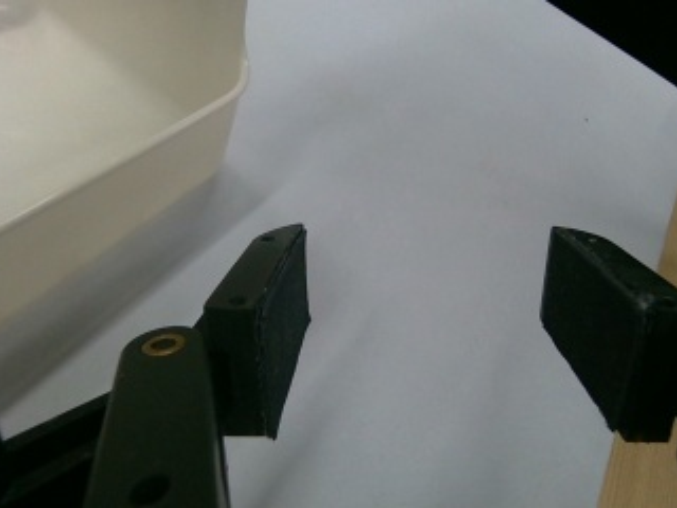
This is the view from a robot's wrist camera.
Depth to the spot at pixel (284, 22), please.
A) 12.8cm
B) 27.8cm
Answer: B
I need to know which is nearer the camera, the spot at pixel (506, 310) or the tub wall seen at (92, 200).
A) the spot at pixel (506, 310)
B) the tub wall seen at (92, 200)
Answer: B
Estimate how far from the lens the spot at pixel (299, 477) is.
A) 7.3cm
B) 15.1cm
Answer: B
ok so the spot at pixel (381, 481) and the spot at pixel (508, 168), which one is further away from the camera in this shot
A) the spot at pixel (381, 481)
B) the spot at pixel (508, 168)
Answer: B
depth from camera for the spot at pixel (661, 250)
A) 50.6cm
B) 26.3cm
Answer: B
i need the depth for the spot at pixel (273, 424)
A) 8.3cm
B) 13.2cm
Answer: A
